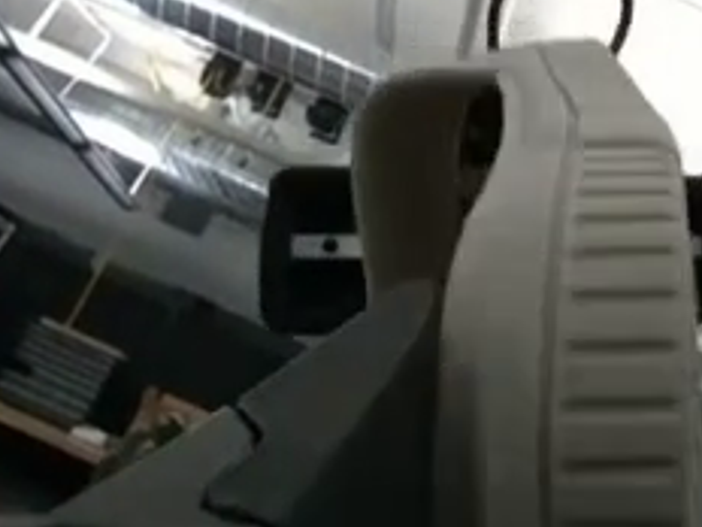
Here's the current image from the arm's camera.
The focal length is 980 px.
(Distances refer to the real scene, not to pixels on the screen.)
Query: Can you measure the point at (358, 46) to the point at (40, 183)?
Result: 7.0 ft
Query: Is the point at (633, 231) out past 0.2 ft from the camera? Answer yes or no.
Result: yes
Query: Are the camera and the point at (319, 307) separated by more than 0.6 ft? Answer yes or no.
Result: yes
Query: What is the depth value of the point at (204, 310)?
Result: 18.8 ft
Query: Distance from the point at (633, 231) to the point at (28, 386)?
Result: 18.4 ft
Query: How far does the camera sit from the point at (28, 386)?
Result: 17.9 ft
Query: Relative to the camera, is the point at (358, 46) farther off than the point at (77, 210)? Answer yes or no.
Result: no
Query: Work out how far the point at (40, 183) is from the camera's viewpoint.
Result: 19.3 ft
